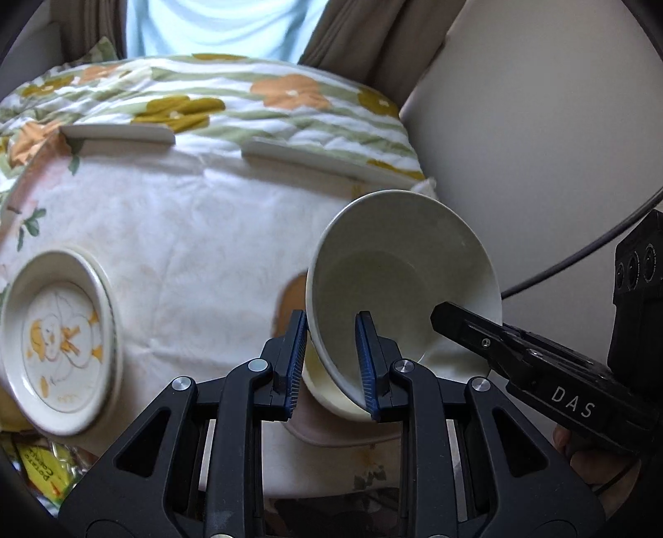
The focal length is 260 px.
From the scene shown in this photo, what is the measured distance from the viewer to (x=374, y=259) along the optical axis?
0.14 meters

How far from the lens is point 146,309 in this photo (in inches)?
7.17

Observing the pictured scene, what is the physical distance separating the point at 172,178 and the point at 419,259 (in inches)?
11.24

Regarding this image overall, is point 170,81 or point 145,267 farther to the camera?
point 170,81

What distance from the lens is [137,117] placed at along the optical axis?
0.48 metres

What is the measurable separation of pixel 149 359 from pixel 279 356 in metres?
0.17

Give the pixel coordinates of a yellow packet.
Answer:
(45, 472)

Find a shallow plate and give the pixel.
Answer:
(58,344)

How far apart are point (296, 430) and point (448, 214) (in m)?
0.16

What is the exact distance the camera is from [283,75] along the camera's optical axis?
76.6cm

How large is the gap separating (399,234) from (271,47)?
4.479 ft

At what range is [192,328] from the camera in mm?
193

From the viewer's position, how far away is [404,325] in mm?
138

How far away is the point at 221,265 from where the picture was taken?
9.16 inches

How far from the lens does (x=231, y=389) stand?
0.199 feet

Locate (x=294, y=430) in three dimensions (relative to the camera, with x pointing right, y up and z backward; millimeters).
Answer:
(-25, -113, -134)

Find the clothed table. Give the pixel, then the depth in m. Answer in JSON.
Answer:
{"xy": [199, 232], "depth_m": 0.239}

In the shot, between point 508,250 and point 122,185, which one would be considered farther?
point 508,250

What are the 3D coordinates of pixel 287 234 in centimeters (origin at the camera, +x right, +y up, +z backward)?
(-4.9, 2.2, -27.7)

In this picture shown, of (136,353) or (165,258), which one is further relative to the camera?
(165,258)
